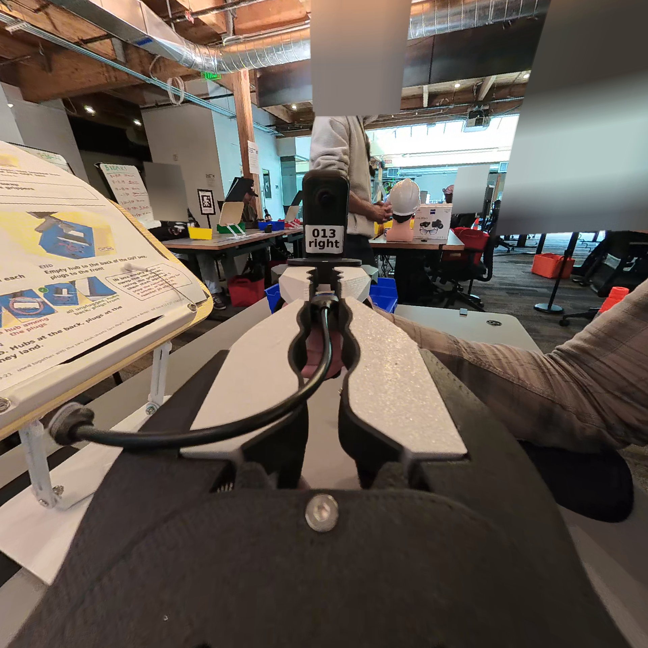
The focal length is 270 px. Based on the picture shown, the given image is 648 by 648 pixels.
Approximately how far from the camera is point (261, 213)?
454.1 centimetres

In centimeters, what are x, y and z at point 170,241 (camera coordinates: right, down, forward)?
(-141.6, -75.8, 250.9)

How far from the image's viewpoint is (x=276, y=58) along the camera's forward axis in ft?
10.945

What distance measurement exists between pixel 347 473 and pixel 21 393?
305mm

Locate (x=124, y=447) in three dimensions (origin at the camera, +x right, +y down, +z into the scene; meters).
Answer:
(-0.047, 0.029, 0.063)

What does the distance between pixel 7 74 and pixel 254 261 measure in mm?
5980

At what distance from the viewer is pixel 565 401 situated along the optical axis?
29.2cm

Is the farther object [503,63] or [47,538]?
[503,63]

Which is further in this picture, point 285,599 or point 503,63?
point 503,63

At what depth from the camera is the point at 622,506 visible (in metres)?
0.272

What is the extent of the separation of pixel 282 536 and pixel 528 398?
0.343 metres

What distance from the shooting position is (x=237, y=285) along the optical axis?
9.496ft

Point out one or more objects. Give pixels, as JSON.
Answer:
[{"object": "cable", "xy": [245, 421]}]

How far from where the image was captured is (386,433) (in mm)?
66

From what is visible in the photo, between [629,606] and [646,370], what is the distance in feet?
0.657

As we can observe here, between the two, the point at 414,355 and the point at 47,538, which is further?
the point at 47,538

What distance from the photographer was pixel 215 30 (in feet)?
11.398

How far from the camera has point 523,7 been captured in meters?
2.554
